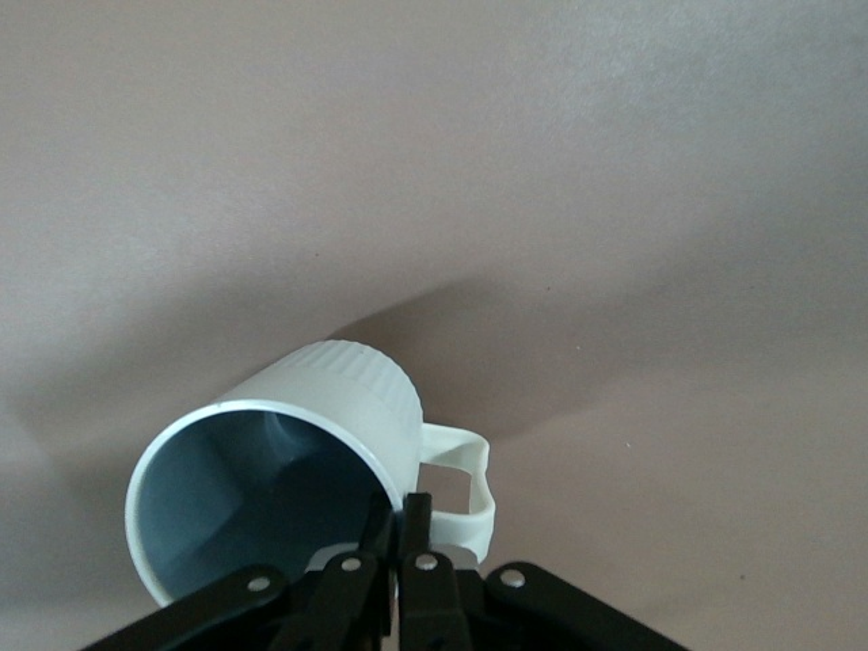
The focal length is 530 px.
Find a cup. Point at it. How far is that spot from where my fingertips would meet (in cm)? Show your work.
Where the fingertips would meet: at (402, 518), depth ≈ 16.4 cm
Cup: at (266, 475), depth ≈ 22.0 cm
Ahead = object depth − fingertip depth = 22.0 − 16.4 = 5.6 cm
Right of the fingertips ≈ -6.1 cm
Down from the fingertips ≈ 0.2 cm
Straight-line distance = √(ahead² + right² + down²) = √(5.6² + (-6.1)² + 0.2²) = 8.3 cm
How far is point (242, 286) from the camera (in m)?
0.250
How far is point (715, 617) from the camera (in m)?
0.289
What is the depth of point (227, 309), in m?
0.254
